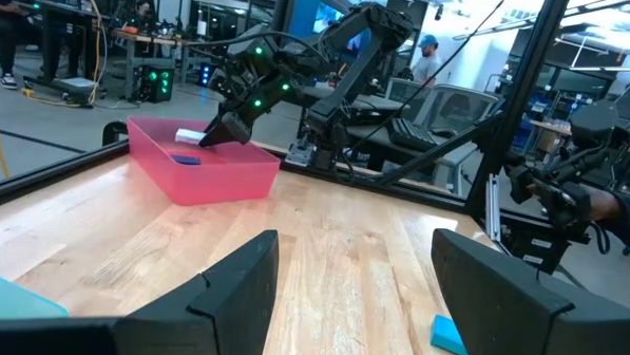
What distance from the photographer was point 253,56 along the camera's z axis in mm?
568

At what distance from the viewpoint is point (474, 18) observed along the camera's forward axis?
13.869 feet

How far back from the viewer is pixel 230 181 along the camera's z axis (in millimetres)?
540

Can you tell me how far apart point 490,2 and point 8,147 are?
16.511 ft

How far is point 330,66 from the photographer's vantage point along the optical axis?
63.1 centimetres

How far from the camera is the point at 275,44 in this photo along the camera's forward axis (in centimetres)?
60.2

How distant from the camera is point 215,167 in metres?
0.512

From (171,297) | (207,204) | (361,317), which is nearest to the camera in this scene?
(171,297)

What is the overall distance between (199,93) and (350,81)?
493.9cm

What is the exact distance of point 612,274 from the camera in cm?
267.9

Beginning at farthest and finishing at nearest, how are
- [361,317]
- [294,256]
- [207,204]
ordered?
[207,204], [294,256], [361,317]

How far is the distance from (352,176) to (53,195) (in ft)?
1.722

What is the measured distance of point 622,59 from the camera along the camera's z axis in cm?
396.8

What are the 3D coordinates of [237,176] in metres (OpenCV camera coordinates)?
(-0.122, -0.001, 0.546)

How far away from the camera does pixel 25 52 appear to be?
389.0 cm

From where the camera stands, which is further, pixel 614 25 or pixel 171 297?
pixel 614 25

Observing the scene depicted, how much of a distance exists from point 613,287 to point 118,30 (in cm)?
511.9

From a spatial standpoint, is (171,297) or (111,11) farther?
(111,11)

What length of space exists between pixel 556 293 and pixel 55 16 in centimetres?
472.7

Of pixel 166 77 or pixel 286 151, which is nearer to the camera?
pixel 286 151

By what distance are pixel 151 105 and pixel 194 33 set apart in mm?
1206

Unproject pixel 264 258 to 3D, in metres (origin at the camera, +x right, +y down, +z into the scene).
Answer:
(-0.013, 0.020, 0.086)

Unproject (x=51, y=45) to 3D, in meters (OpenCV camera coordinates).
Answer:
(-2.758, -1.374, 3.622)
